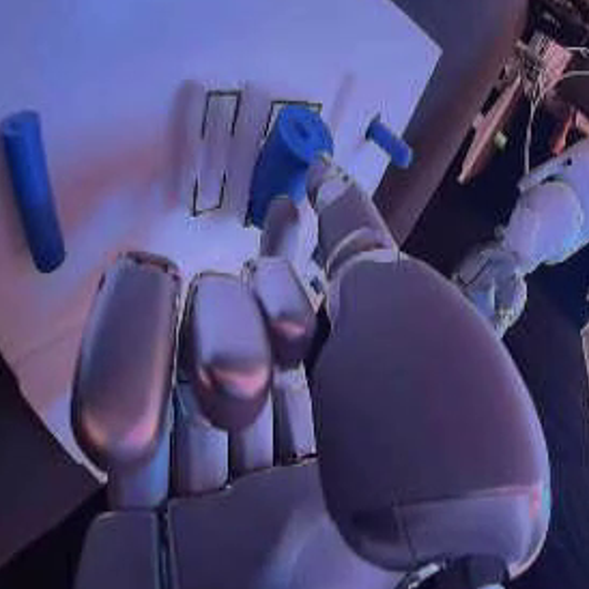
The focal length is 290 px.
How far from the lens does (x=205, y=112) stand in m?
0.117

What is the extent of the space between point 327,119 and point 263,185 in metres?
0.079

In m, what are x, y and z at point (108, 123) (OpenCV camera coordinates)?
(-0.076, -0.054, 0.097)

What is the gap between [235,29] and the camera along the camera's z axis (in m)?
0.111

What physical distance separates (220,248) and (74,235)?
0.101 meters

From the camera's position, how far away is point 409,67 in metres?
0.233

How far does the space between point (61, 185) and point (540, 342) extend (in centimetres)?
241.9

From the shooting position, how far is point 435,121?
1.235 feet

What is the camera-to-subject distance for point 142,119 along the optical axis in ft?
0.353

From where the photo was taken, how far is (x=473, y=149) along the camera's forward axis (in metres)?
1.429

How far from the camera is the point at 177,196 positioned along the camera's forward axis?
0.147m

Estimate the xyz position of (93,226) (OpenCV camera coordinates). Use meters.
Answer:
(-0.094, -0.025, 0.118)

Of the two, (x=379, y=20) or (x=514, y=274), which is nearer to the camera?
(x=379, y=20)

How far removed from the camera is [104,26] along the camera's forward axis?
0.074 metres

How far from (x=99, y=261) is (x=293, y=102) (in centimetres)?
12.1

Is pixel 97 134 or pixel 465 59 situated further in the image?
pixel 465 59
